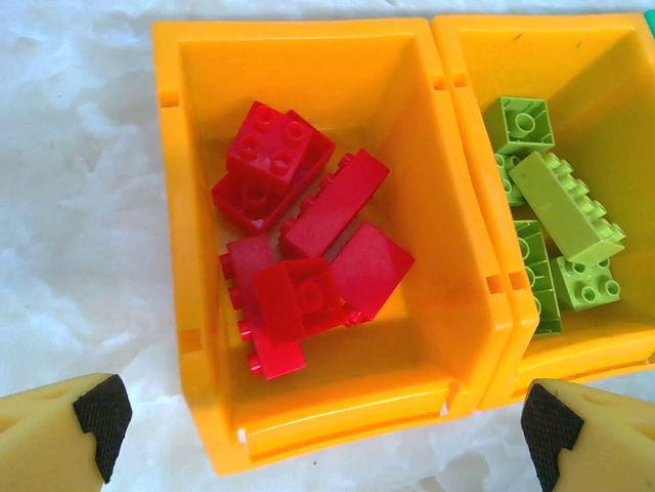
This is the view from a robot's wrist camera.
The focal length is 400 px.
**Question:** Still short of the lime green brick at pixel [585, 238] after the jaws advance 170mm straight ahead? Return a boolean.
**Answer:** False

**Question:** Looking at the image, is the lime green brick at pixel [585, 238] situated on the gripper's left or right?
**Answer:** right

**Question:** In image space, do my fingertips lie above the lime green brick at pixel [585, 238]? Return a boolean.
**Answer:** False

